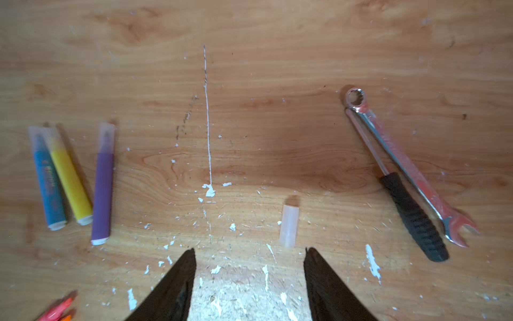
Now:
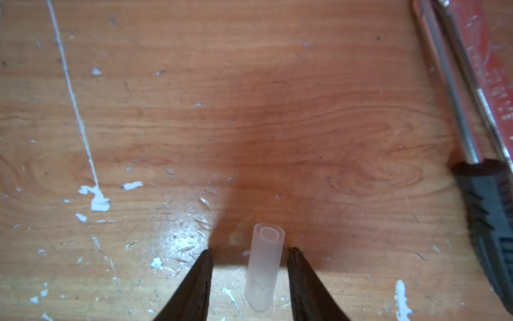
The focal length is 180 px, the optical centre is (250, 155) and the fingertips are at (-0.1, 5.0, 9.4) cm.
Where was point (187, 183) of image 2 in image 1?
[252, 184]
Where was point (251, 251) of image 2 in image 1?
[282, 219]
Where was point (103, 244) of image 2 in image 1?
[207, 214]
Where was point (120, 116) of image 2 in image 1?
[226, 153]
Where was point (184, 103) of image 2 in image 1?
[253, 148]
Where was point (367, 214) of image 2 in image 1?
[341, 202]
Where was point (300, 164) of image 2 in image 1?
[305, 175]
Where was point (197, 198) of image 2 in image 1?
[256, 191]
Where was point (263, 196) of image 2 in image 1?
[288, 191]
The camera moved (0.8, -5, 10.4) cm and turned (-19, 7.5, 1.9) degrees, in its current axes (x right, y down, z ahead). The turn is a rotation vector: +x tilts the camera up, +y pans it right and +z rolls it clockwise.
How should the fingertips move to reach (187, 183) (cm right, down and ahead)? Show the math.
In image 1: (252, 184)
Lens distortion: small
Corrected for the turn = (252, 184) rotated by (19, -7.5, -1.9) degrees = (228, 124)
Parallax in y = 124 − 183 = -59 px
Pixels from centre = 124 − 155 = -31 px
Depth = (focal length × move down − pixels from centre × move ahead) ÷ parallax = (180 × (-5) − (-31) × 10.4) ÷ (-59) = (-900 − (-322.4)) ÷ (-59) = -577.6 ÷ (-59) = 9.8 cm
Right of the camera = (x − centre x) × depth ÷ focal length = (187 − 250) × 9.8 ÷ 180 = -3.4 cm
Down from the camera = (y − centre y) × depth ÷ focal length = (183 − 155) × 9.8 ÷ 180 = 1.5 cm
From the fingertips = (right, down, depth) − fingertips = (-3.4, 1.5, 9.8) − (-0.1, 5.0, 9.4) = (-3.3, -3.5, 0.4) cm
Would the fingertips close on that exact spot? no
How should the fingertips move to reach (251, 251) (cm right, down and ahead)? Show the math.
In image 1: (282, 219)
Lens distortion: small
Corrected for the turn = (282, 219) rotated by (19, -7.5, -1.9) degrees = (258, 156)
Parallax in y = 156 − 251 = -95 px
Pixels from centre = 156 − 155 = 1 px
Depth = (focal length × move down − pixels from centre × move ahead) ÷ parallax = (180 × (-5) − 1 × 10.4) ÷ (-95) = (-900 − 10.4) ÷ (-95) = -910.4 ÷ (-95) = 9.6 cm
Right of the camera ≈ 0.0 cm
Down from the camera ≈ 4.8 cm
From the fingertips = (right, down, depth) − fingertips = (0.0, 4.8, 9.6) − (-0.1, 5.0, 9.4) = (0.1, -0.2, 0.2) cm
Would the fingertips close on that exact spot? yes
